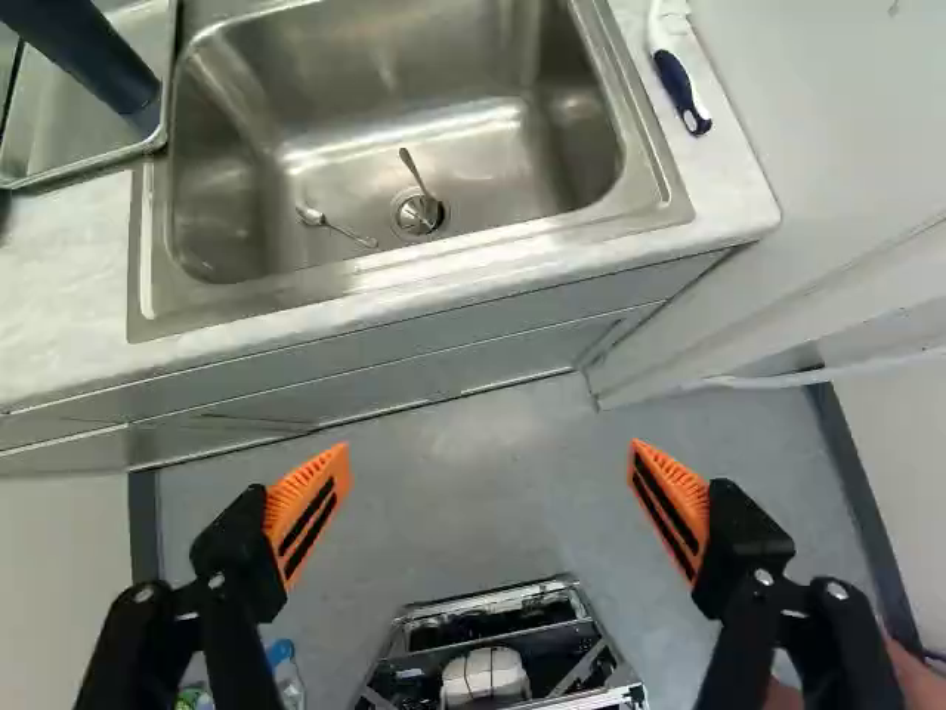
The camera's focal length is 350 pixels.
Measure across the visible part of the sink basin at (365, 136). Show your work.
Physical size: about 62.1 cm
Edge pixels: (136, 185), (638, 78)
Size in the image = sqrt((638 - 136)^2 + (185 - 78)^2) = 513 px
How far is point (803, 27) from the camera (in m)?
0.310
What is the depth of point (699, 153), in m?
0.399
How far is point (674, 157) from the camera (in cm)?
39.8
